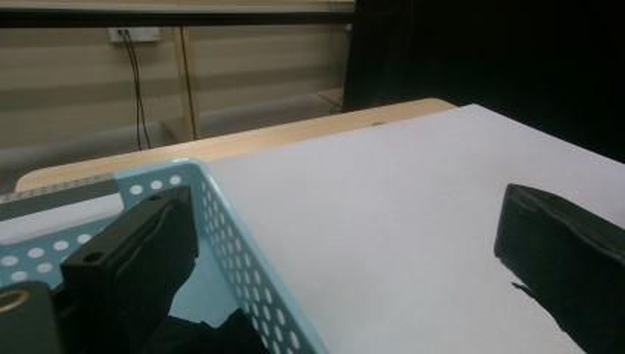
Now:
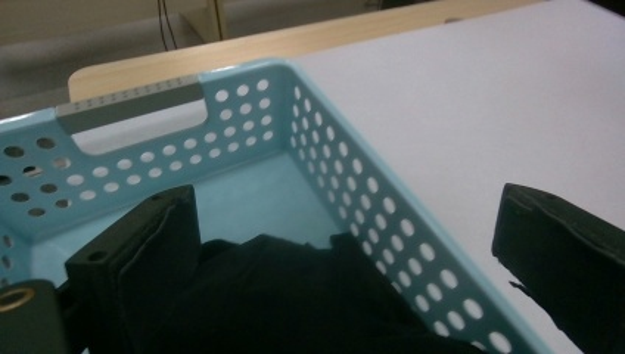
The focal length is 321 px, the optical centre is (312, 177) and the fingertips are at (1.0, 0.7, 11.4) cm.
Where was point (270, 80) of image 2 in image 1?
[182, 176]
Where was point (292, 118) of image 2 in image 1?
[204, 208]
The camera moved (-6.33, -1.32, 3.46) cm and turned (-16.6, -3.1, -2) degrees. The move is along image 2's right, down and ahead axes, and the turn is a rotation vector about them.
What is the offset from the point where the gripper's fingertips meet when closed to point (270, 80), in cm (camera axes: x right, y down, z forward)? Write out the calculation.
In image 1: (182, 176)
Lens distortion: small
Corrected for the turn = (182, 176) rotated by (16.6, 3.1, 2) degrees = (198, 77)
Shift in x = 198 - 270 = -72 px
Pixels from centre = 198 - 312 = -114 px
Depth = (focal length * move right - pixels from centre * move ahead) / shift = (321 * (-6.33) - (-114) * 3.46) / (-72) = (-2031.93 - (-394.44)) / (-72) = -1637.49 / (-72) = 22.7 cm
Right of the camera = (x - centre x) * depth / focal length = (270 - 312) * 22.7 / 321 = -3.0 cm
Down from the camera = (y - centre y) * depth / focal length = (80 - 177) * 22.7 / 321 = -6.9 cm
Offset = (right, down, depth) - fingertips = (-3.0, -6.9, 22.7) - (1.0, 0.7, 11.4) = (-4.0, -7.6, 11.3) cm
Would the fingertips close on that exact spot? no
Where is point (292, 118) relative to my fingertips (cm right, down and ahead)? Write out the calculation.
In image 1: (204, 208)
Lens distortion: small
Corrected for the turn = (204, 208) rotated by (16.6, 3.1, 2) degrees = (222, 111)
Shift in x = 222 - 292 = -70 px
Pixels from centre = 222 - 312 = -90 px
Depth = (focal length * move right - pixels from centre * move ahead) / shift = (321 * (-6.33) - (-90) * 3.46) / (-70) = (-2031.93 - (-311.4)) / (-70) = -1720.53 / (-70) = 24.6 cm
Right of the camera = (x - centre x) * depth / focal length = (292 - 312) * 24.6 / 321 = -1.5 cm
Down from the camera = (y - centre y) * depth / focal length = (118 - 177) * 24.6 / 321 = -4.5 cm
Offset = (right, down, depth) - fingertips = (-1.5, -4.5, 24.6) - (1.0, 0.7, 11.4) = (-2.5, -5.2, 13.2) cm
Would the fingertips close on that exact spot? no
